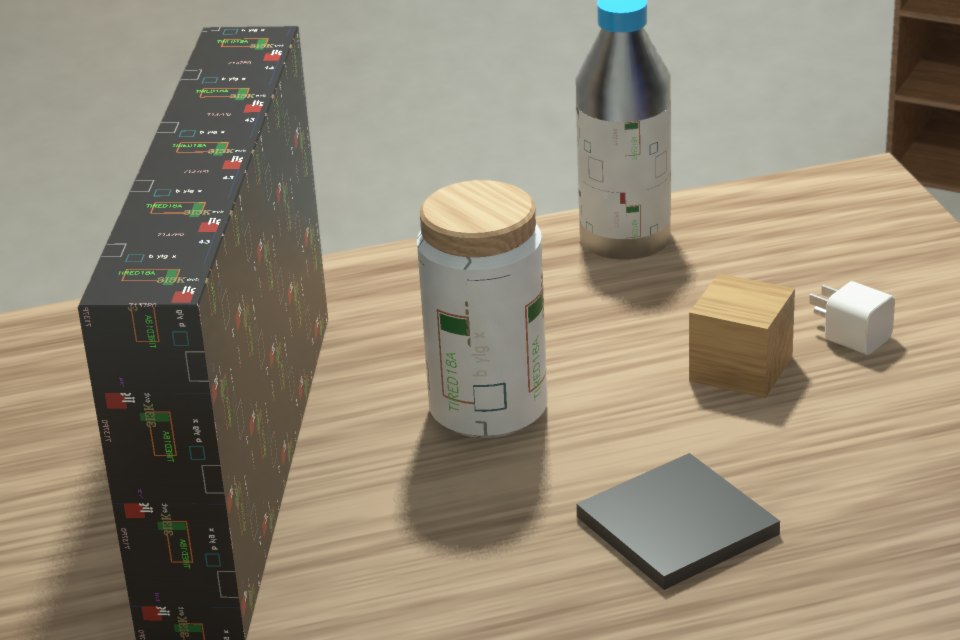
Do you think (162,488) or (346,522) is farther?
(346,522)

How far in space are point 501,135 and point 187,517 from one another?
2.46m

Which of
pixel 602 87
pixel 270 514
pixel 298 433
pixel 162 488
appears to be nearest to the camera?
pixel 162 488

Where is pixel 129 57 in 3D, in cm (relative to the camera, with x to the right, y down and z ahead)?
(-62.5, -46.8, 375.6)

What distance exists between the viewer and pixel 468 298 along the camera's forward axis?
1.13 m

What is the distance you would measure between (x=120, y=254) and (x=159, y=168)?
85 millimetres

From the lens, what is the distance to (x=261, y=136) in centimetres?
108.3

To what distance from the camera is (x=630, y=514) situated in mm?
1101

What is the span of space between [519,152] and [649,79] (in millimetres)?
2092

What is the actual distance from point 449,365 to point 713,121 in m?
2.34

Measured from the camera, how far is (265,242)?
1.09m

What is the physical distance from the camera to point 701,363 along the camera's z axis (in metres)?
1.21

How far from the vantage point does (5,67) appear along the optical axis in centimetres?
374.5

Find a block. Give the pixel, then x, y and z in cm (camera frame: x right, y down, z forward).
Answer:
(741, 335), at (14.7, 0.9, 118.7)

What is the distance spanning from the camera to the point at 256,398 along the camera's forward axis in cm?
107.0

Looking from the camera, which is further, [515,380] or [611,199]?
[611,199]

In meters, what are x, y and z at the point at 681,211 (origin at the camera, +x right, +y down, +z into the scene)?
(0.133, -0.072, 1.391)

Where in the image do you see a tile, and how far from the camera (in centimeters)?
(677, 520), 109.4 centimeters

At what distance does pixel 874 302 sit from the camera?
1.23 meters
